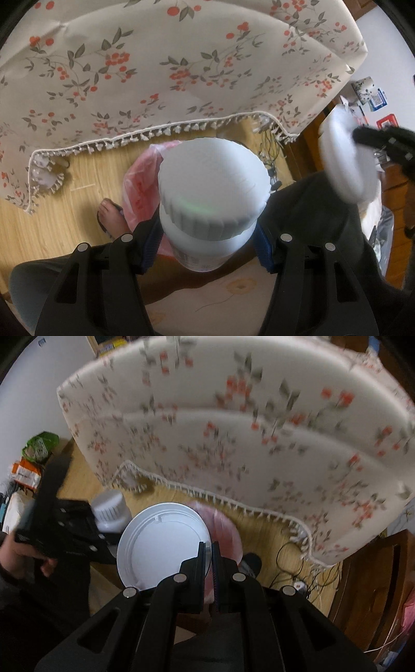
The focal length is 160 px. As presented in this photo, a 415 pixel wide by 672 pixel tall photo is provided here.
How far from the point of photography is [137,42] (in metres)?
0.115

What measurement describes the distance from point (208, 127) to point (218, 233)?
365mm

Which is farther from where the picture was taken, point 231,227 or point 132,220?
point 132,220

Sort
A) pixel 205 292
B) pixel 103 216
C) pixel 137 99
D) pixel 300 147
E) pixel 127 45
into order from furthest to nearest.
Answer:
pixel 300 147 → pixel 103 216 → pixel 205 292 → pixel 137 99 → pixel 127 45

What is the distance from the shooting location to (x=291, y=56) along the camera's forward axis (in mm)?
184

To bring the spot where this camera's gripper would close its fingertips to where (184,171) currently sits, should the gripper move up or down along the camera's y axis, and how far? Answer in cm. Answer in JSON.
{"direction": "up", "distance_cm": 3.4}

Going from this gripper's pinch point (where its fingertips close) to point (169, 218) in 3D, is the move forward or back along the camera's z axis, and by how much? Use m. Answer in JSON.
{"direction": "back", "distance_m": 0.054}

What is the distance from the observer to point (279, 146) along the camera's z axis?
0.935 meters

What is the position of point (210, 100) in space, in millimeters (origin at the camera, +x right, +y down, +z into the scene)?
(9, -132, 286)

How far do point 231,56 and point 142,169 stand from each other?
12.60 inches

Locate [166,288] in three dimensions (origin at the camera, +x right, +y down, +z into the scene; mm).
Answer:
(-163, 502, 521)

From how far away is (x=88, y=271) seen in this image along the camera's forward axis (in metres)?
0.046

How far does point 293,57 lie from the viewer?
0.187 metres

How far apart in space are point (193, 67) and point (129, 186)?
284 millimetres

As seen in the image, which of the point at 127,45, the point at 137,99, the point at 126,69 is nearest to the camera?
the point at 127,45

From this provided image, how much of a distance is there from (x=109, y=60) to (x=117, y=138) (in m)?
0.204

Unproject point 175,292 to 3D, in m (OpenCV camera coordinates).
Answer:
(-0.077, 0.311, 0.309)

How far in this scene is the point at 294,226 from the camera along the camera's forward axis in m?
0.267

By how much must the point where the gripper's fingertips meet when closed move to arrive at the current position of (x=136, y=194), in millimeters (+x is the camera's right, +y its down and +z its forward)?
(-179, 30, 253)

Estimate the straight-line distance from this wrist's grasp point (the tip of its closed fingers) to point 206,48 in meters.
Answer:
0.185

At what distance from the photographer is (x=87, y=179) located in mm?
525

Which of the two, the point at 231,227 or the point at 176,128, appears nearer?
the point at 231,227

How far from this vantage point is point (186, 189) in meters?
0.062

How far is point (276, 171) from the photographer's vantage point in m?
0.852

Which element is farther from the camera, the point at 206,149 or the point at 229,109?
the point at 229,109

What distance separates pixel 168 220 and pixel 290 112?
0.433m
